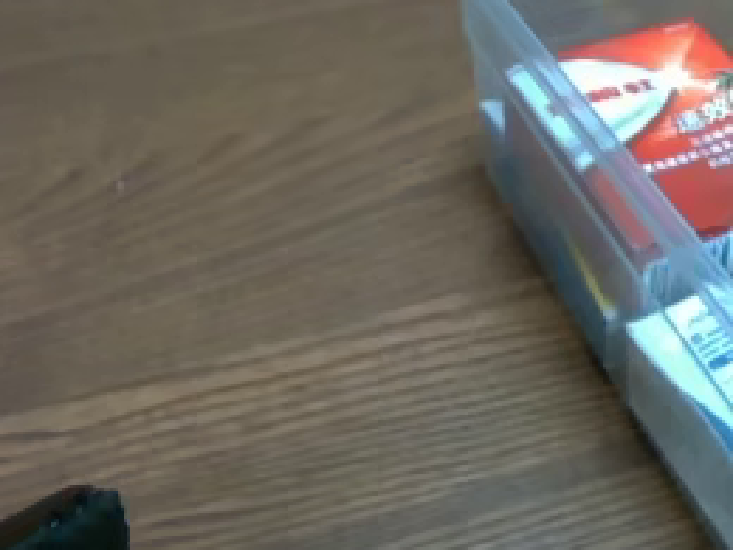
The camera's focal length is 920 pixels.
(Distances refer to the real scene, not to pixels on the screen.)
(1) Checking: how far is pixel (26, 201) from pixel (63, 184)? Tell me briefly.
Solution: About 1.4 centimetres.
(2) Q: distance between pixel (697, 133) and pixel (472, 345)? Answer in a sentence.
Solution: They're about 10.0 centimetres apart.
(3) Depth to pixel (472, 345), please. Tell me briefly.
Solution: Estimated at 30.1 centimetres.
(4) Checking: how far is pixel (697, 133) from my camera right now? Tell me briefly.
Solution: 25.7 centimetres.
(5) How far does pixel (63, 184) lie from the point of view of this shot? Tell me briefly.
Solution: 39.3 centimetres from the camera.
(6) which is deeper pixel (26, 201) or pixel (345, 396)
Tell me briefly.
Solution: Looks like pixel (26, 201).
